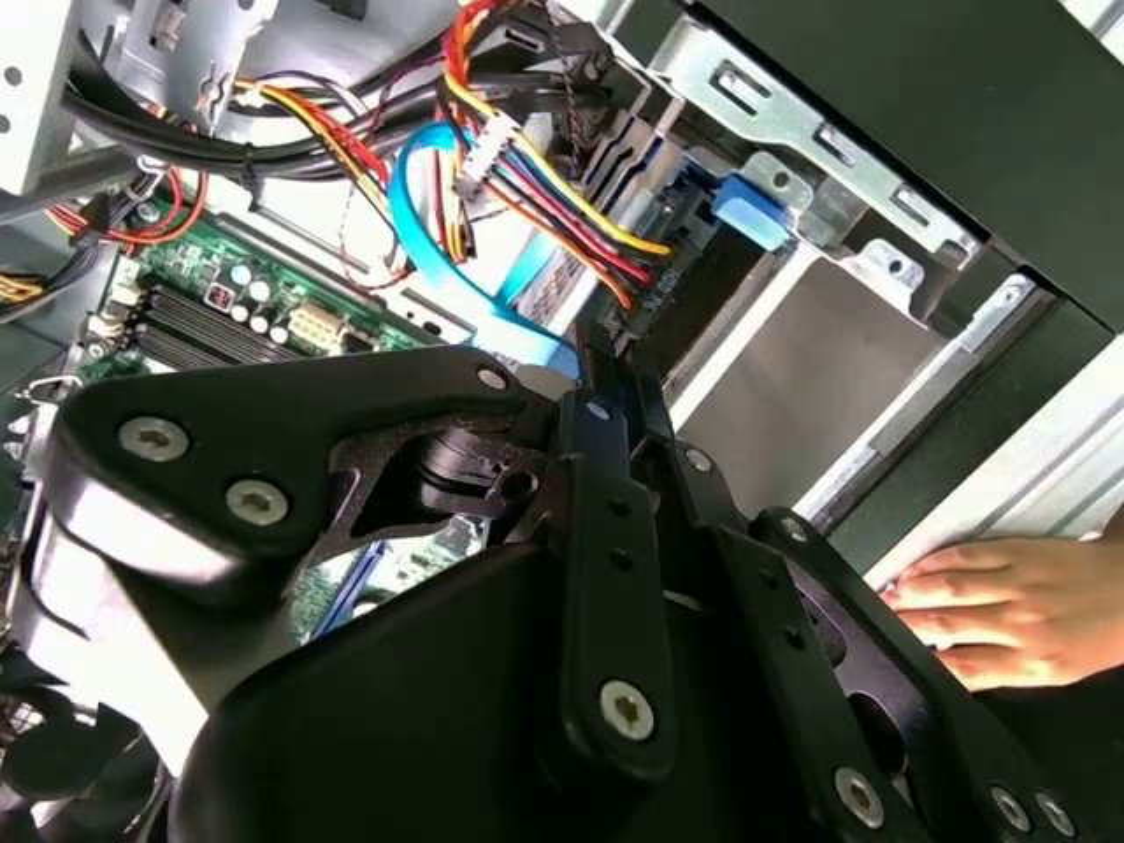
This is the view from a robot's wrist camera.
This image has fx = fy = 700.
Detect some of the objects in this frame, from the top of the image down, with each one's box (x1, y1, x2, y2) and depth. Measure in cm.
- multicolored wire bundle: [443, 0, 671, 309], 15.0 cm
- black cable: [63, 33, 566, 163], 19.0 cm
- black cable: [63, 79, 608, 177], 22.3 cm
- white plastic connector: [455, 112, 520, 200], 13.9 cm
- green circuit board: [81, 218, 439, 379], 29.4 cm
- black cable: [0, 244, 102, 325], 28.2 cm
- white plastic connector: [109, 256, 142, 307], 27.8 cm
- white plastic connector: [288, 300, 344, 351], 30.1 cm
- white plastic connector: [86, 314, 123, 339], 28.7 cm

